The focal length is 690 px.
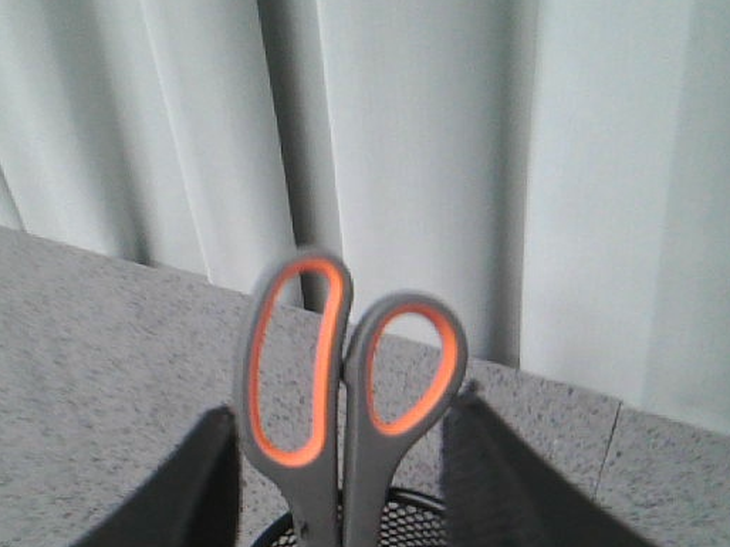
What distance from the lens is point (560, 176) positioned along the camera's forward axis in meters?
0.359

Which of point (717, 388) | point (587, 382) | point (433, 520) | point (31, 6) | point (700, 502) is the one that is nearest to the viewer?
point (433, 520)

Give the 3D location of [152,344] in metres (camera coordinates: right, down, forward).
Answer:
(-0.141, 0.047, 0.459)

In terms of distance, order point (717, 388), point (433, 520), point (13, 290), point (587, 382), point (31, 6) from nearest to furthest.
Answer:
point (433, 520) → point (717, 388) → point (587, 382) → point (31, 6) → point (13, 290)

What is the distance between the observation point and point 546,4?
0.326 m

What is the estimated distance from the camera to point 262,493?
357mm

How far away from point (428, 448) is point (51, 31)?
36.9 cm

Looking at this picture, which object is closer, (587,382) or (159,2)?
(159,2)

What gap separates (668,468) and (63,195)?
18.05 inches

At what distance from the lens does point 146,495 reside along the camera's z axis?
0.083m

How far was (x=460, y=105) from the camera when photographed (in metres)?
0.374

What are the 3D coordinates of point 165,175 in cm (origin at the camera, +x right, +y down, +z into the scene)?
(-15.1, -7.4, 52.2)

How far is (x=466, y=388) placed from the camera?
1.351ft

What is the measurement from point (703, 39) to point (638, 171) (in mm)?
64

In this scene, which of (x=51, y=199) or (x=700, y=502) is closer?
(x=700, y=502)

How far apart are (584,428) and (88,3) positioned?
16.64 inches

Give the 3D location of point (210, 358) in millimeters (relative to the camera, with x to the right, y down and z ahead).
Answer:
(-99, 55, 445)

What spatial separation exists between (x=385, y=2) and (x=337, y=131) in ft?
0.250

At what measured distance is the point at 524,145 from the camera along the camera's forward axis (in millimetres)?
380

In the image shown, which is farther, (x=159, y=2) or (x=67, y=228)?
(x=67, y=228)

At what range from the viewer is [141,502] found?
82 mm

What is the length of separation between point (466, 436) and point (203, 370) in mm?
360

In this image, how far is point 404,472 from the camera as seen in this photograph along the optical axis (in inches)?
14.41
